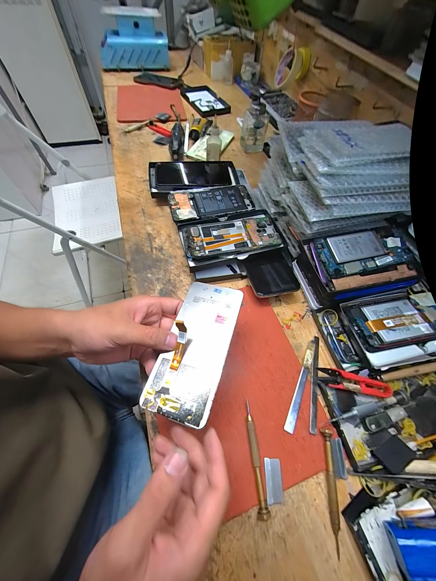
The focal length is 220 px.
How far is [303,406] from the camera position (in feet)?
0.920

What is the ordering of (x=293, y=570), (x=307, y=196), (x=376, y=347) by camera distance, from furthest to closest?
(x=307, y=196) > (x=376, y=347) > (x=293, y=570)

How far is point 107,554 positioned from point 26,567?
0.172 m

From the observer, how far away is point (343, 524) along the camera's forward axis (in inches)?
9.07

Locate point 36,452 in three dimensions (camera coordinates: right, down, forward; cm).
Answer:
(-22.4, 20.0, 26.7)

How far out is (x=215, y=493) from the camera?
177 millimetres

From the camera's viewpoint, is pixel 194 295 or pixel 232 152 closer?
pixel 194 295

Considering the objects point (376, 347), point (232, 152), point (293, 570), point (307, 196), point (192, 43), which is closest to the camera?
point (293, 570)

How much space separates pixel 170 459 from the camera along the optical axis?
175mm

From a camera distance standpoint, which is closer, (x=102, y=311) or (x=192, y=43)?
(x=102, y=311)

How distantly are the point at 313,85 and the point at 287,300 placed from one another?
0.592 metres

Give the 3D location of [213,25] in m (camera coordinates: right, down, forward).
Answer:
(-0.014, -0.871, 0.709)

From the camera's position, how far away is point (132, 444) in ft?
1.321

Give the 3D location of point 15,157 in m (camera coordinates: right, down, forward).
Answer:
(-1.272, -0.834, 1.358)

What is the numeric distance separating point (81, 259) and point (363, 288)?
1.313 meters

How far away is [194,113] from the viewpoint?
62.4 centimetres

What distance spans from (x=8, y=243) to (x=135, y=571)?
1573 millimetres

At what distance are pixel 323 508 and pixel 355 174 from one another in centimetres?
40.4

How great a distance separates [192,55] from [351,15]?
549 mm

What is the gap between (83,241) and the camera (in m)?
0.699

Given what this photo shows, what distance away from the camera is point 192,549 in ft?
0.503

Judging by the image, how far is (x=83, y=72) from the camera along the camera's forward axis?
5.368 ft

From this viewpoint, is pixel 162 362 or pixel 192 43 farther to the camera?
pixel 192 43
